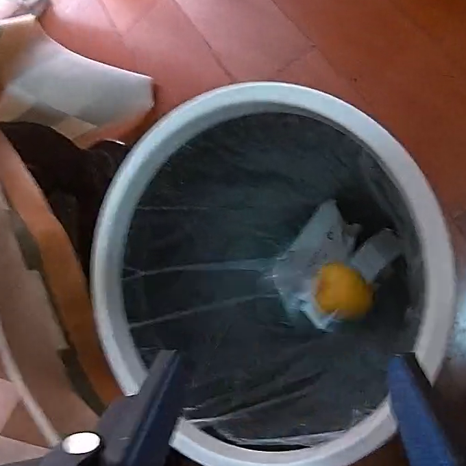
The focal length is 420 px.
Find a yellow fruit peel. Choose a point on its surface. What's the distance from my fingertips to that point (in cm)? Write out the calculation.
Where the fingertips would meet: pixel (288, 368), depth ≈ 12.9 cm
Yellow fruit peel: pixel (345, 294), depth ≈ 42.6 cm
Forward = object depth − fingertip depth = 42.6 − 12.9 = 29.7 cm
Right of the fingertips ≈ 5.9 cm
Down from the fingertips ≈ 0.6 cm
Total distance = √(forward² + right² + down²) = √(29.7² + 5.9² + 0.6²) = 30.3 cm
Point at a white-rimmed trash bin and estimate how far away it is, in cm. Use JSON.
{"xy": [108, 280], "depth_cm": 29.2}
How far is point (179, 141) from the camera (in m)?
0.275
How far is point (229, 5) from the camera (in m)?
0.572
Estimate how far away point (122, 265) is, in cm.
30.1
